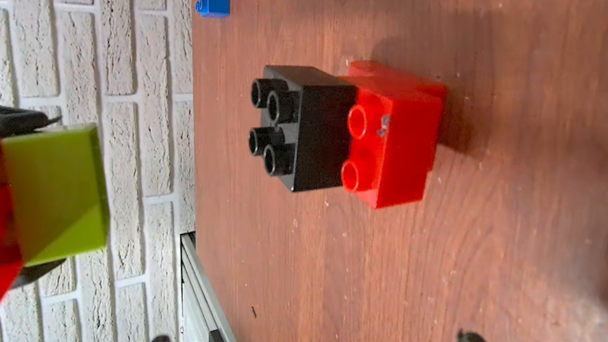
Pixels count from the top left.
> Depth to the lime green brick, please.
A: 0.16 meters
B: 0.11 meters
C: 0.08 meters
B
> I'm curious how long the lime green brick is.
A: 0.07 meters
B: 0.02 meters
C: 0.13 meters
D: 0.04 meters
D
